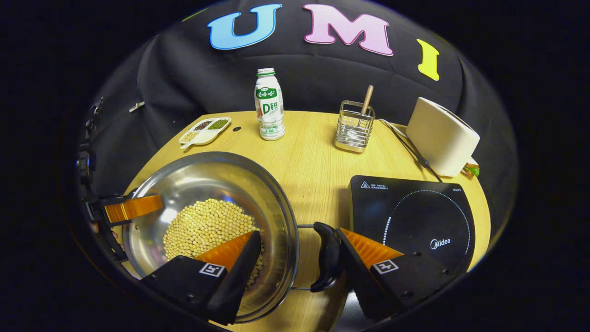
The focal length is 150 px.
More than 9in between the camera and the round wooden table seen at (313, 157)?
Yep
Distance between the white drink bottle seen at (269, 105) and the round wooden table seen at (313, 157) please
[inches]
6.3
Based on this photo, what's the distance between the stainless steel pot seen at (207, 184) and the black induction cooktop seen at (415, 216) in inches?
12.4
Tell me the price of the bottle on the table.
Can't tell from the photo.
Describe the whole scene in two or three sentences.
A wide-angle view shows a wooden table in front of a black cloth with the colourful letters U, M and I on it. On the table are a metal pot containing small pale yellow pieces, a white and green bottle, a sectioned tray, a wire basket, a white appliance and a black Midea cooktop. Gripper jaws with orange parts reach in from the edges of the view.
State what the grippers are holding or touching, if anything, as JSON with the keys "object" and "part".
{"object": "metal pot", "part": "handle"}
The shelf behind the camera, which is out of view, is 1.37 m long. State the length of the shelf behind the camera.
The shelf behind the camera is 1.37 m long.
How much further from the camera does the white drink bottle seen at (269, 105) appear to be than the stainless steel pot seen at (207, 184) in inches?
3.2
